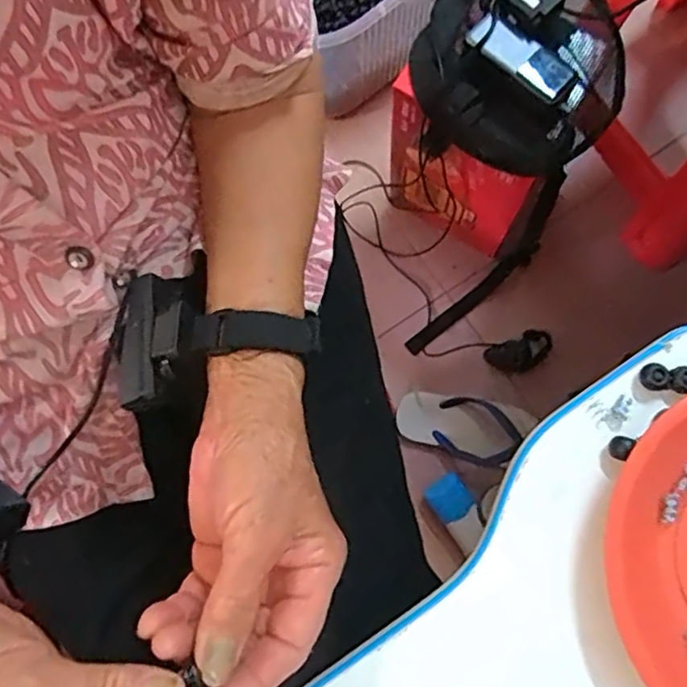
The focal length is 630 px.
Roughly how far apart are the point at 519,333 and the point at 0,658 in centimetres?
86.6

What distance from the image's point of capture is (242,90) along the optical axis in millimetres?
358

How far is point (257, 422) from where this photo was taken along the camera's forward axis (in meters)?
0.31

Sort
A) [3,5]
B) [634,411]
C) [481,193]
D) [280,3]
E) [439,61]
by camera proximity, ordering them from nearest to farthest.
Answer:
[3,5], [280,3], [634,411], [439,61], [481,193]

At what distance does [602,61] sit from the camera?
725 millimetres

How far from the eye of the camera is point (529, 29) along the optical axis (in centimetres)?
67.5

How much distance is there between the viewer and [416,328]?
3.323 ft

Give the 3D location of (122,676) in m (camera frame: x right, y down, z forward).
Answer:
(-0.091, 0.136, 0.272)

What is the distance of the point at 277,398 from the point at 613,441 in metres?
0.19

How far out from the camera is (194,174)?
406 millimetres

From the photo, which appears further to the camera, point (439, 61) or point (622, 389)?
point (439, 61)

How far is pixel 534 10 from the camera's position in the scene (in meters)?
0.66

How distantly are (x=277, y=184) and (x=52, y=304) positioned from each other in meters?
0.14

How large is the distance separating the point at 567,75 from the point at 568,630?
1.917 feet

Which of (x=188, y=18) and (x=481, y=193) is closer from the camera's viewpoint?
(x=188, y=18)

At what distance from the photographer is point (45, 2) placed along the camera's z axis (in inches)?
9.58

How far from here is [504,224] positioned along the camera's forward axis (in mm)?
850

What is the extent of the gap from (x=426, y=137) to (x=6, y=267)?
0.56 metres

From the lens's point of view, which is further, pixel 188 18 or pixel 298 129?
pixel 298 129

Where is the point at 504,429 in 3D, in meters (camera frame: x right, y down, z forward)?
(0.243, 0.128, 0.953)

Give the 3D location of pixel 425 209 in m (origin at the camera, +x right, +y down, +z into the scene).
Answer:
(0.134, -0.218, 1.012)

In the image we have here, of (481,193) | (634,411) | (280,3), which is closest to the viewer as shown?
(280,3)

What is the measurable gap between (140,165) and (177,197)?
4.0 centimetres
